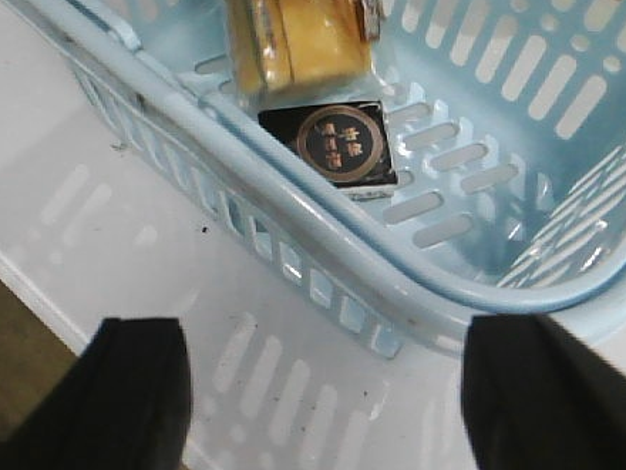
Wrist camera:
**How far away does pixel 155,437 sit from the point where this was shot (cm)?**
Maybe 9.4 centimeters.

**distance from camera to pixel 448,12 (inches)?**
I'd estimate 15.7 inches.

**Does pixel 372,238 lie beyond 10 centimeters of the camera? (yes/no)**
yes

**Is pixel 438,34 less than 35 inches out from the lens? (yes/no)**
yes

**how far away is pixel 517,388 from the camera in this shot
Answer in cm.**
9.6 centimeters or so.

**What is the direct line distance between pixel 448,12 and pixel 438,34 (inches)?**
Just about 0.8 inches.

